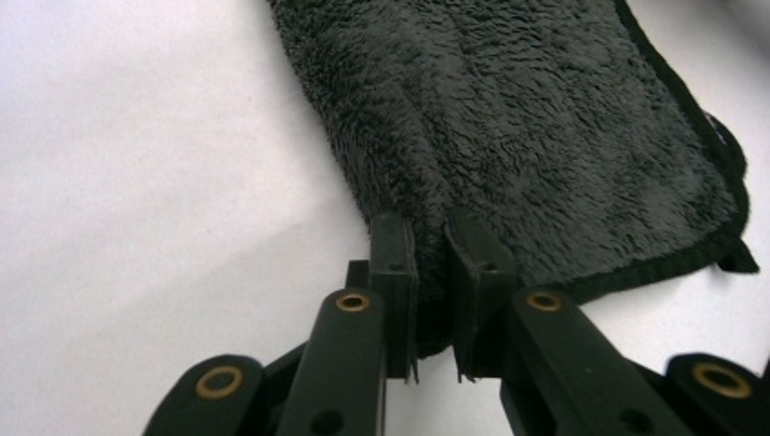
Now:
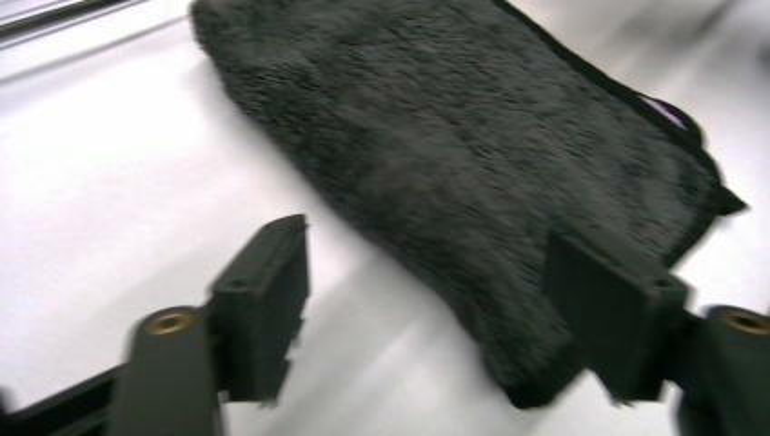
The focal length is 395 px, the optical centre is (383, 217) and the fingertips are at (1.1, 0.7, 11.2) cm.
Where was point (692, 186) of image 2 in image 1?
[708, 210]
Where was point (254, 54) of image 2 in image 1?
out of view
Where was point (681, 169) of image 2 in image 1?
[703, 188]
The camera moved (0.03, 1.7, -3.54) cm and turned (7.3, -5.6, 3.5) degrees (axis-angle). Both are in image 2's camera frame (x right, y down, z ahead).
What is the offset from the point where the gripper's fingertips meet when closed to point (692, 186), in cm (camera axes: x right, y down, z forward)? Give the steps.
Same point in image 1: (708, 210)
Lens distortion: small
Without the rotation = (708, 210) rotated by (-7.3, 5.6, -3.5) degrees = (780, 239)
Disparity in x = 780 - 692 = 88 px
Pixels from centre = 780 - 383 = 397 px
Depth = (focal length * move right - pixels from centre * move ahead) / disparity = (395 * 0.03 - 397 * (-3.54)) / 88 = (11.85 - (-1405.38)) / 88 = 1417.23 / 88 = 16.1 cm
Right of the camera ~ 12.8 cm
Down from the camera ~ -1.3 cm
Offset = (right, down, depth) - fingertips = (12.8, -1.3, 16.1) - (1.1, 0.7, 11.2) = (11.7, -2.0, 4.9) cm
Would the fingertips close on that exact spot? no
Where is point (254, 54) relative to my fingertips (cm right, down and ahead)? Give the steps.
Same point in image 1: out of view, so can't triangulate
Estimated depth ~ 15.6 cm
Right of the camera = (x - centre x) * depth / focal length = (254 - 383) * 15.6 / 395 = -5.1 cm
Down from the camera = (y - centre y) * depth / focal length = (54 - 217) * 15.6 / 395 = -6.4 cm
Offset = (right, down, depth) - fingertips = (-5.1, -6.4, 15.6) - (1.1, 0.7, 11.2) = (-6.2, -7.1, 4.4) cm
Would the fingertips close on that exact spot? no
